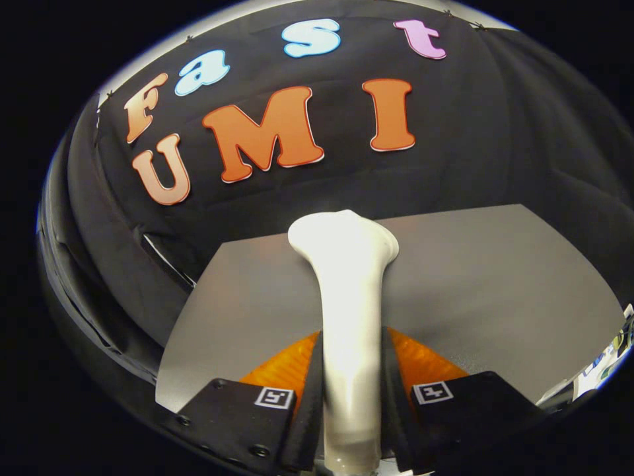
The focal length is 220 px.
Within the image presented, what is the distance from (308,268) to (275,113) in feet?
2.280

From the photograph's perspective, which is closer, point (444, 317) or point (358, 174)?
point (444, 317)

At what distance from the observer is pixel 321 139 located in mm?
719

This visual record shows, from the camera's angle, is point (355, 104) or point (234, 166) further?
point (234, 166)

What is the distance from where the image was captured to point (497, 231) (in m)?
0.206

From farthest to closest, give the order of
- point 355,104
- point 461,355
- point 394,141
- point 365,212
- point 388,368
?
1. point 365,212
2. point 394,141
3. point 355,104
4. point 461,355
5. point 388,368

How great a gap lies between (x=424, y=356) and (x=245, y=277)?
0.683 feet

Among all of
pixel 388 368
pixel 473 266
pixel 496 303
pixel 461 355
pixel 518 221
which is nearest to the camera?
pixel 388 368

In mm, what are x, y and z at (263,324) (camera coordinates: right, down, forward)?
(-52, 91, 182)

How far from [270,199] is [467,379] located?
0.866 meters

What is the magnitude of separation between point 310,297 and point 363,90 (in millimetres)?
810

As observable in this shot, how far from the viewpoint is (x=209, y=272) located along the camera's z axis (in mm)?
267

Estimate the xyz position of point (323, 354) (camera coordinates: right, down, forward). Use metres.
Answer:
(0.002, 0.081, 0.115)

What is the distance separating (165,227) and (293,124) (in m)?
0.775

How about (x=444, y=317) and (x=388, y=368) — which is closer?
(x=388, y=368)

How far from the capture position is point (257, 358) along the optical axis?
0.155 metres

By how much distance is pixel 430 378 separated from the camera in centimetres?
6.5

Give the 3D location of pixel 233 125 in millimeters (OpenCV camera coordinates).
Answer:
(-324, -466, 650)

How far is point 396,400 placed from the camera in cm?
5.4

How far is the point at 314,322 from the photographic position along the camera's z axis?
178mm

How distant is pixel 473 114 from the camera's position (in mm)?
586

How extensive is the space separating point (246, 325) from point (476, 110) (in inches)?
43.38

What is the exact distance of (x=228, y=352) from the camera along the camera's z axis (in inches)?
6.32
